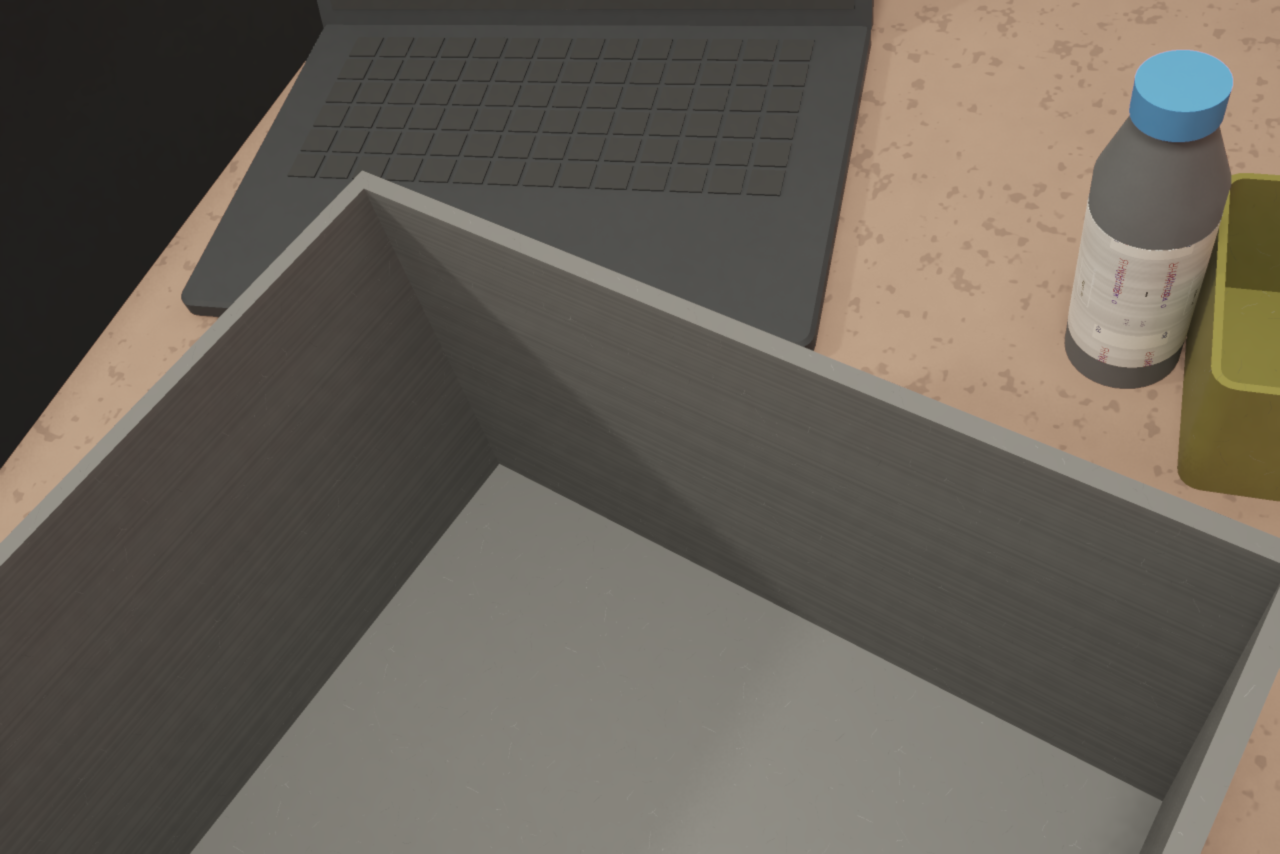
### If I'm looking through this camera, how far away is the laptop seen at 580,139? [cm] Leave out the unit.
63.2

### Can you tell how far the bottle seen at 1151,223 is from the camera? [cm] Leave out the unit.
43.1

### what is distance of the spot at 1092,10 to the camera
[cm] Leave out the unit.
63.9

### The spot at 1076,513 or the spot at 570,708: which one is farther away from the camera?
spot at 570,708

